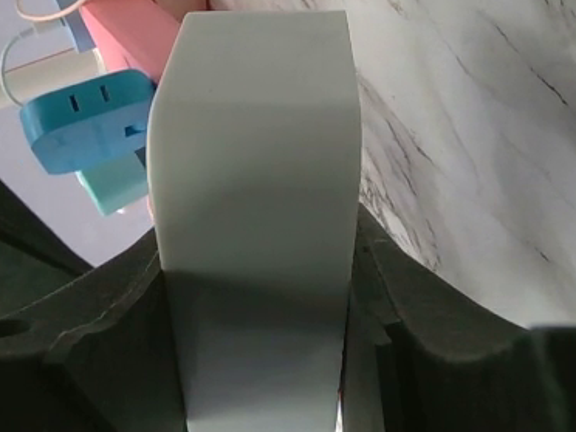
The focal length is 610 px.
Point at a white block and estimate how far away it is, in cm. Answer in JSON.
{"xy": [256, 115], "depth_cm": 8.4}
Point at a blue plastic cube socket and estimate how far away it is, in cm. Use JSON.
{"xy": [84, 126], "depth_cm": 25.3}
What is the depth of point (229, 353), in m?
0.110
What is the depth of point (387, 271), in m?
0.098
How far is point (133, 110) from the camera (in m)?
0.261
